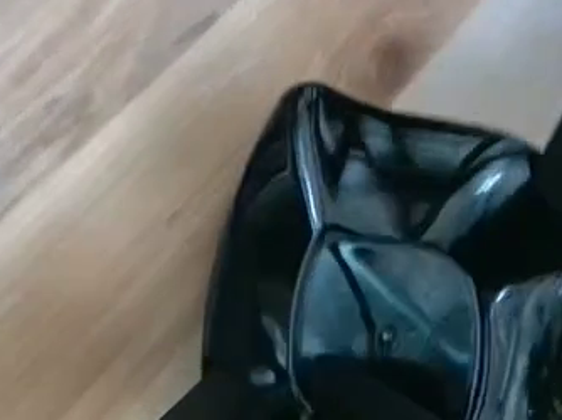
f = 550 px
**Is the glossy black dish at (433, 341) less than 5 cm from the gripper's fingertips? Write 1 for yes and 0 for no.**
1

